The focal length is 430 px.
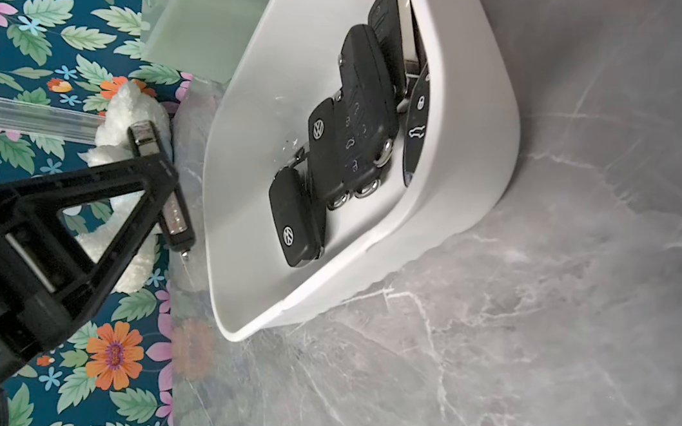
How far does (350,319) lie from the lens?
0.277 metres

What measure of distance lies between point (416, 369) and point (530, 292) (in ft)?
0.248

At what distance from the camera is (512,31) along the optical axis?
199mm

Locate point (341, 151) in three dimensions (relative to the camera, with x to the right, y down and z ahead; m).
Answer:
(0.000, -0.034, 0.268)

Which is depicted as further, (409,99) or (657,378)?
(409,99)

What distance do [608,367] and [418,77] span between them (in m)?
0.140

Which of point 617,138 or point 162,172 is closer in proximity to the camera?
point 617,138

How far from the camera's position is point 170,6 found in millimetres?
348

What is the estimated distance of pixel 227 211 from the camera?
345mm

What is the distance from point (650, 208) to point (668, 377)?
0.051m

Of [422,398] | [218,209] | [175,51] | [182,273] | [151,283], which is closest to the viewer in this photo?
[422,398]

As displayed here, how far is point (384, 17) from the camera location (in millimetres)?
238

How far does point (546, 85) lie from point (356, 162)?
10.3cm

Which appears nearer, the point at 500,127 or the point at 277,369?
the point at 500,127

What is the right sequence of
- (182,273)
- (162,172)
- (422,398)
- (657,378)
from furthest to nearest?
1. (182,273)
2. (422,398)
3. (162,172)
4. (657,378)

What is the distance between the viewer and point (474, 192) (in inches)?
6.82

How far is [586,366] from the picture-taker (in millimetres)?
162

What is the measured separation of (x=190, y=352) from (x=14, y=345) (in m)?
0.463

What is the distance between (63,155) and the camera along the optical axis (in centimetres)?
76.5

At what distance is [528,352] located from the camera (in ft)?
0.591

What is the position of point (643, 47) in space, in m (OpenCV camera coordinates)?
(0.101, -0.051, 0.157)

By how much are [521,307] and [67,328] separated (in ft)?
0.583

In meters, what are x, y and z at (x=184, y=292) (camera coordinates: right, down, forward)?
(-0.228, 0.109, 0.612)
